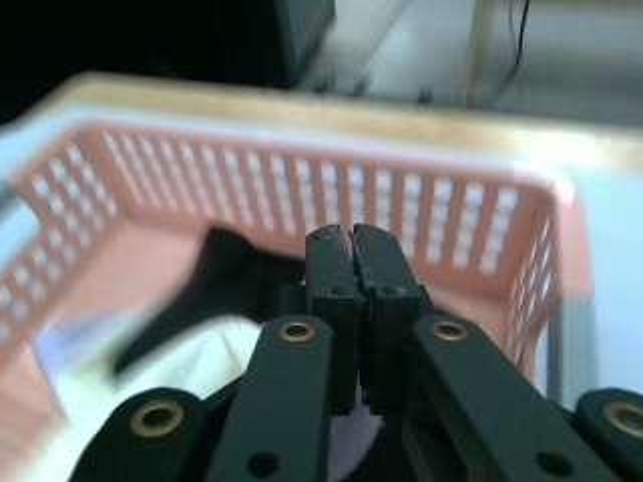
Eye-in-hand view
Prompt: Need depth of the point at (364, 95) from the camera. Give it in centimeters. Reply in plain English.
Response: From where the picture was taken, the point at (364, 95) is about 161.6 centimeters away.

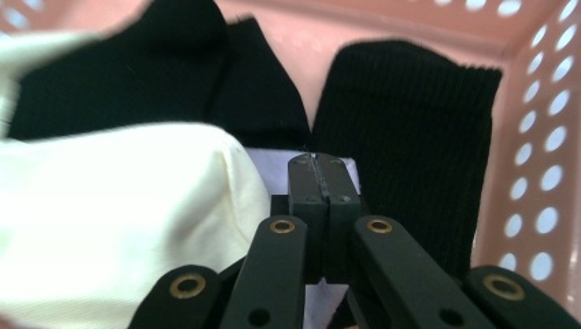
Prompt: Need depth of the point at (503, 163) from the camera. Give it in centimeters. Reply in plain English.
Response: From where the picture was taken, the point at (503, 163) is about 12.9 centimeters away.

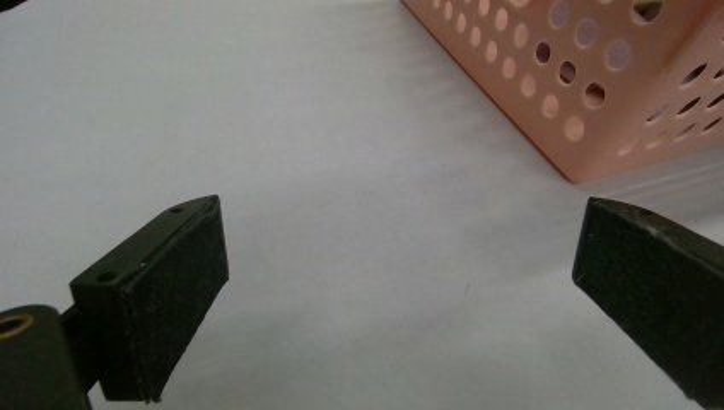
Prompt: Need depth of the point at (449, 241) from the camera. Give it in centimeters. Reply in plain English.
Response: From where the picture was taken, the point at (449, 241) is about 13.9 centimeters away.

